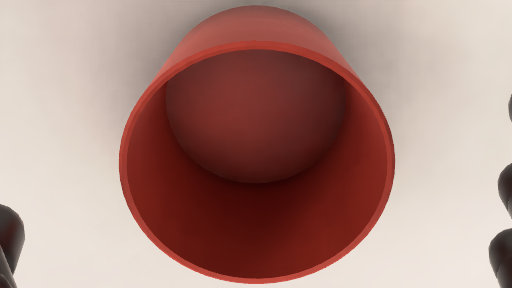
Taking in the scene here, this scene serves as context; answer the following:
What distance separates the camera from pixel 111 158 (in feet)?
0.782

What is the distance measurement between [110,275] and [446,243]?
0.187 metres

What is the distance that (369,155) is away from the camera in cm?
17.8

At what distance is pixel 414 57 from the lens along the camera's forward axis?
218 millimetres

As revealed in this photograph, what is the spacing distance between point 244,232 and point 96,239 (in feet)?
0.334

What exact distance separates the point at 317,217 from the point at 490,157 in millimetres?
104

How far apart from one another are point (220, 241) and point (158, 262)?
0.293 feet

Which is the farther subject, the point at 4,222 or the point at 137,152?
the point at 137,152

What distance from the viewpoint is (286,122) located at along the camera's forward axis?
221 mm

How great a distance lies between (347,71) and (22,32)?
15.0 centimetres

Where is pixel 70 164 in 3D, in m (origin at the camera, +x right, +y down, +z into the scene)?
(-0.092, 0.010, 0.240)

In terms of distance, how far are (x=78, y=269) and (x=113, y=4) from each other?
0.487 feet

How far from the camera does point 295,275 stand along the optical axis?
0.574 ft

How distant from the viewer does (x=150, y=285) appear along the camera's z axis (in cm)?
27.3

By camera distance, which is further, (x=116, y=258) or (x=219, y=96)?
(x=116, y=258)

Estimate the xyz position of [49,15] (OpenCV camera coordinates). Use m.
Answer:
(-0.090, -0.056, 0.209)

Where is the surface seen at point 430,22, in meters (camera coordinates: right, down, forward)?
(0.076, -0.053, 0.211)

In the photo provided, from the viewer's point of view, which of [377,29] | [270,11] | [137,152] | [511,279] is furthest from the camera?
[377,29]

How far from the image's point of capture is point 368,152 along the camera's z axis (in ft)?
0.588

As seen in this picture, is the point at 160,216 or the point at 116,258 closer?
the point at 160,216

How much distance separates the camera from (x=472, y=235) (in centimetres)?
26.0

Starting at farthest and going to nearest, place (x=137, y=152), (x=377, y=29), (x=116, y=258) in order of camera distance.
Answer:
(x=116, y=258)
(x=377, y=29)
(x=137, y=152)

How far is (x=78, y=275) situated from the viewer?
27.0cm
